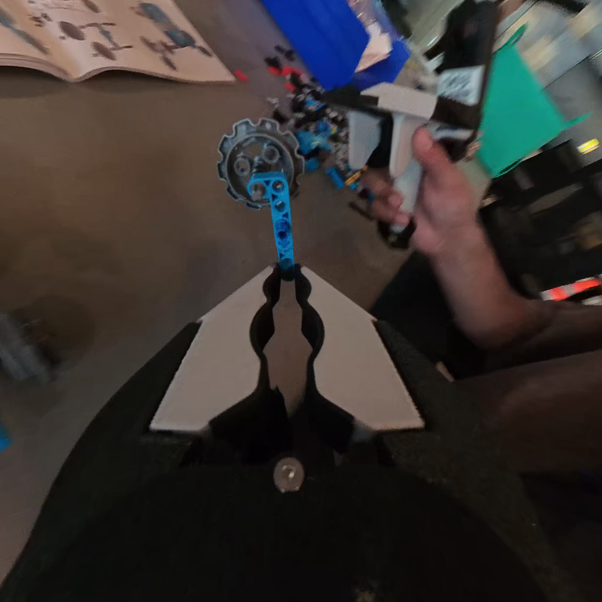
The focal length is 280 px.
distance from camera to the brown tabletop at [110, 213]? I need it in mm.
Answer: ~182 millimeters.
Could you work out the distance between the slim blue perforated plastic beam at [277, 217] and the grey toothed plastic wheel at [244, 156]? I need it in mm.
Answer: ~29 millimeters.
distance camera the slim blue perforated plastic beam at [277, 217]
I need it in mm.
Answer: ~123 millimeters.
Which is farther from the spot the photo was taken from, the surface at [372, 396] or the grey toothed plastic wheel at [244, 156]?
Answer: The grey toothed plastic wheel at [244, 156].
